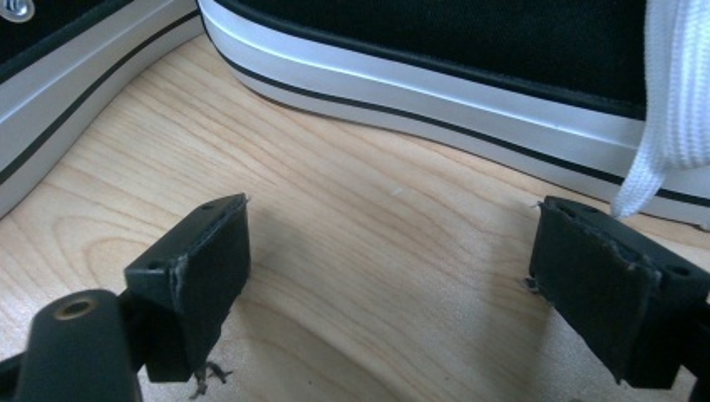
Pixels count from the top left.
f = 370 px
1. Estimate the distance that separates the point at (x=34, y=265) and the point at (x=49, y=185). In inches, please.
roughly 1.1 inches
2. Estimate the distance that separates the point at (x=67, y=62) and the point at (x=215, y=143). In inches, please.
roughly 1.8 inches
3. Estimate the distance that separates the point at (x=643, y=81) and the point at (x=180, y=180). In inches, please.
roughly 5.1 inches
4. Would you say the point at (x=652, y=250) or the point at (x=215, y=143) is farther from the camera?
It would be the point at (x=215, y=143).
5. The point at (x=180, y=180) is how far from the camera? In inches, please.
It's 4.6 inches away.
